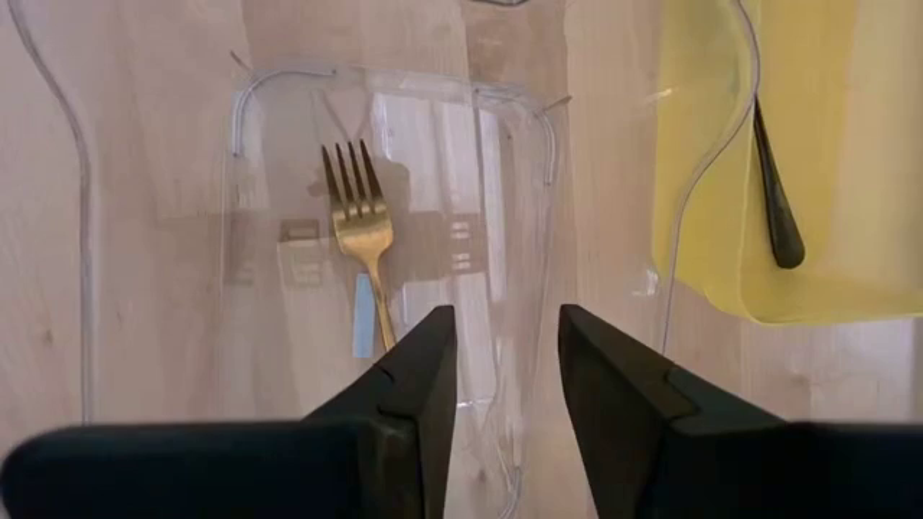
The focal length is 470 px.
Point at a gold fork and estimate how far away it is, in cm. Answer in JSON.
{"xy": [364, 229], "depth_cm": 20.3}
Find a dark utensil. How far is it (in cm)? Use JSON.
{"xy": [786, 242], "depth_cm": 25.0}
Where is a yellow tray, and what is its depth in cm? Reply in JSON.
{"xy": [841, 85], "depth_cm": 24.8}
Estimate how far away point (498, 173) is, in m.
0.22
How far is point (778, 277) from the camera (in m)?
0.26
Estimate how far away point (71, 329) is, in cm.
19.4
